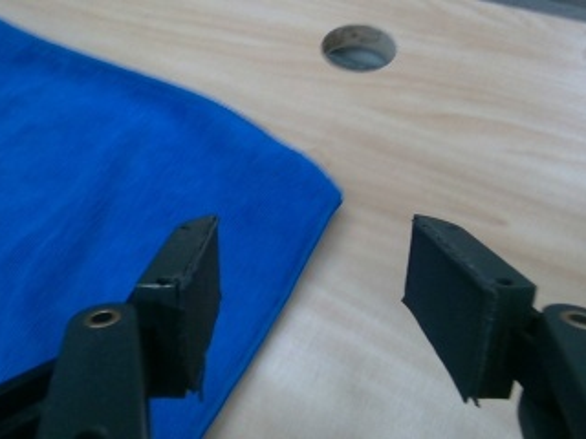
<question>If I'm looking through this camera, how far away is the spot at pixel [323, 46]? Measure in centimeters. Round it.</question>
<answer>27 centimeters.</answer>
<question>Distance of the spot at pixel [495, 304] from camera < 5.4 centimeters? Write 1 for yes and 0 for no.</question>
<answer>0</answer>
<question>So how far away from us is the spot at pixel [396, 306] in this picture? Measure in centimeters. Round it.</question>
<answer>The spot at pixel [396, 306] sits about 18 centimeters away.</answer>
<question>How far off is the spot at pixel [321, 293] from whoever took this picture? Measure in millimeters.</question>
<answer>It's about 182 millimeters away.</answer>
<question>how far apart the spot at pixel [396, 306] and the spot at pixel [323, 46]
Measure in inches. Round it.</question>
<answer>Estimated: 7 inches.</answer>
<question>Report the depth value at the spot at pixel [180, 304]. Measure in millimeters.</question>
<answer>70 millimeters.</answer>
